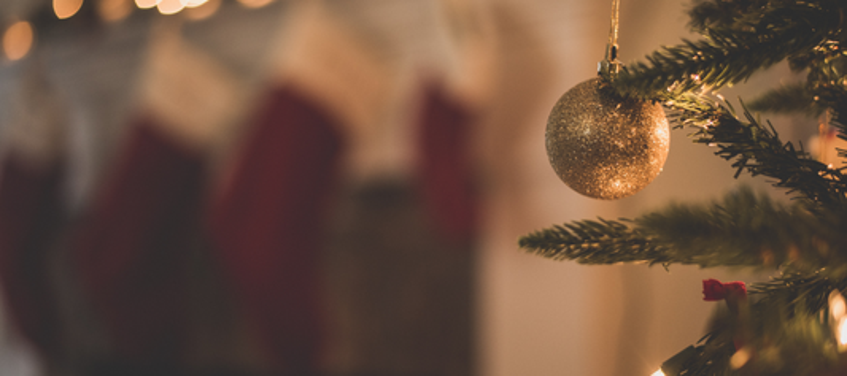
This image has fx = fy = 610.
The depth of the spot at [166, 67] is 968 mm.
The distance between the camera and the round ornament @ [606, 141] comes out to 257 mm.
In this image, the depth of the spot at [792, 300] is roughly 234 mm.
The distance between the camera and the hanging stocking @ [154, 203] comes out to 966 mm.
